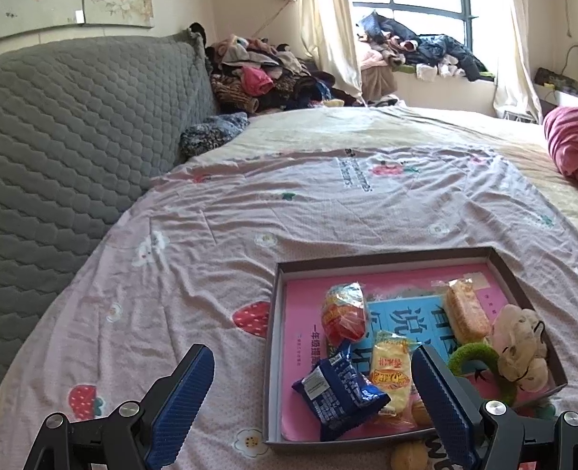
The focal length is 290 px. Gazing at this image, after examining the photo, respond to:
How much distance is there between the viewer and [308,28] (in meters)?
1.955

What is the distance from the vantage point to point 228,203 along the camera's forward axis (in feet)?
1.947

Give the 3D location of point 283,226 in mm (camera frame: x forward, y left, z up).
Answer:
(489, 10, 15)

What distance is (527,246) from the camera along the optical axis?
0.365 metres

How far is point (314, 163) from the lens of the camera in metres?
0.713

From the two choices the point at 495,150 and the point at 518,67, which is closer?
the point at 495,150

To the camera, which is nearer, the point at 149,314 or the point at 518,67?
the point at 149,314

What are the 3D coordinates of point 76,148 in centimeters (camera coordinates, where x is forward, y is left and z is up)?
(57.8, 53.8, 23.4)

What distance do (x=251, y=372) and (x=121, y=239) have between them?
41.2cm

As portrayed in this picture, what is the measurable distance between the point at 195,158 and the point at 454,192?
2.752ft

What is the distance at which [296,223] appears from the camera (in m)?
0.489

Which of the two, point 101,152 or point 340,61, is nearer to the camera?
point 101,152

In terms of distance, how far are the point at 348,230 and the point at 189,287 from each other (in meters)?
0.257

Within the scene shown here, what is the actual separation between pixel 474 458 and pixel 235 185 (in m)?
0.665

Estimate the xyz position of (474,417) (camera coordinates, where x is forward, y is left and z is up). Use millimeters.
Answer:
(59, -52, -51)

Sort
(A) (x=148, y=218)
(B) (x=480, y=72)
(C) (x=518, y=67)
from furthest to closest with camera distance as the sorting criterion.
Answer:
1. (B) (x=480, y=72)
2. (C) (x=518, y=67)
3. (A) (x=148, y=218)

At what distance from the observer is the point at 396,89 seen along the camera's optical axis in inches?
89.72

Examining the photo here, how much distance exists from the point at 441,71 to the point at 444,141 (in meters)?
1.937

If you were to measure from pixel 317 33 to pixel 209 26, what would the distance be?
2.928 feet

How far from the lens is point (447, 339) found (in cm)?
27.6

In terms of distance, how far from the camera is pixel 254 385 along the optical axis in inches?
10.84

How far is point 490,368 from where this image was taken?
22.2cm

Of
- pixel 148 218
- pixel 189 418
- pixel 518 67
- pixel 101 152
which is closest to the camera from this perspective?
pixel 189 418
